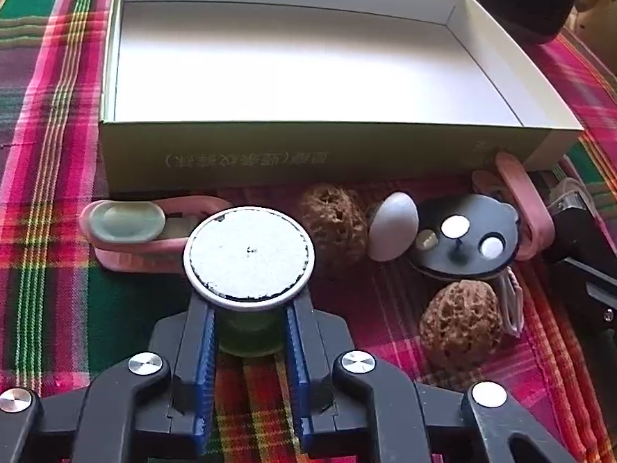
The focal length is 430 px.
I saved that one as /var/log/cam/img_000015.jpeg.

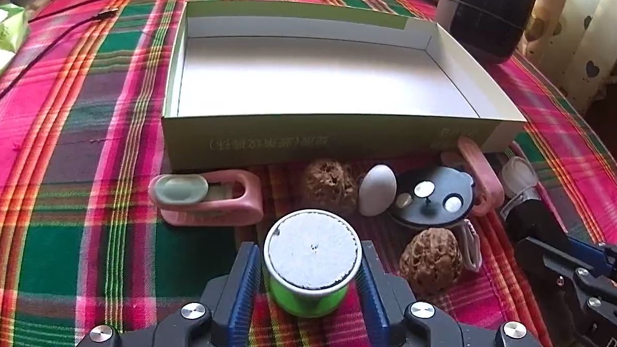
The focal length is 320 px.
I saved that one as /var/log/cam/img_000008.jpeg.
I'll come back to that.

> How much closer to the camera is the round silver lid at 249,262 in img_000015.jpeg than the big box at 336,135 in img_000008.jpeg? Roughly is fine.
49 mm
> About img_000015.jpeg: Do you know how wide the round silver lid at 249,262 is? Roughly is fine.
34 mm
